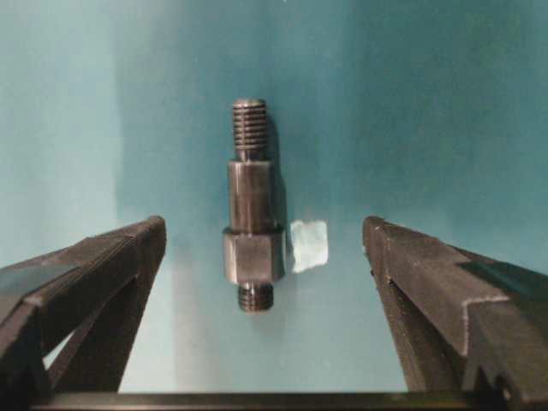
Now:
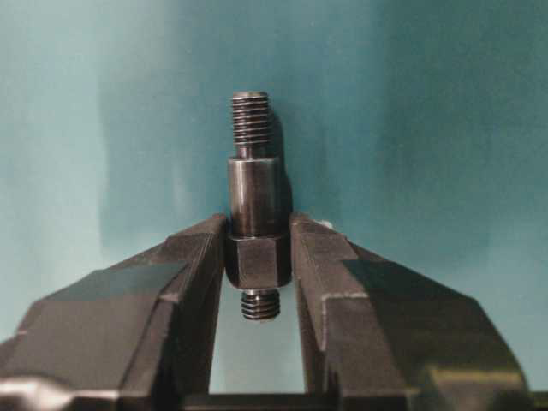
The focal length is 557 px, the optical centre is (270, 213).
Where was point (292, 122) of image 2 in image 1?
[287, 126]
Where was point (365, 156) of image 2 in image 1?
[355, 159]
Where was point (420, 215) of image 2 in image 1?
[407, 215]
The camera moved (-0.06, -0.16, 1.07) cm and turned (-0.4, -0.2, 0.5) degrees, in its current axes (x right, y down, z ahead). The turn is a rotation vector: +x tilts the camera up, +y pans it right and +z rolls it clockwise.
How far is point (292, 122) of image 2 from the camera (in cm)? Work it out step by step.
Match in image 1: (287, 126)
Lens distortion: small
With the camera's turn undone = (287, 126) rotated by (0.4, 0.2, -0.5) degrees = (288, 122)
Disparity in x = 288 - 292 = -4 px, too small to triangulate
Estimated depth ≈ 15.4 cm
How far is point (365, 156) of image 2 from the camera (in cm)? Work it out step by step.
Match in image 1: (355, 159)
Lens distortion: small
With the camera's turn undone = (355, 159) rotated by (0.4, 0.2, -0.5) degrees = (357, 154)
Disparity in x = 357 - 365 = -8 px, too small to triangulate
Estimated depth ≈ 15.8 cm
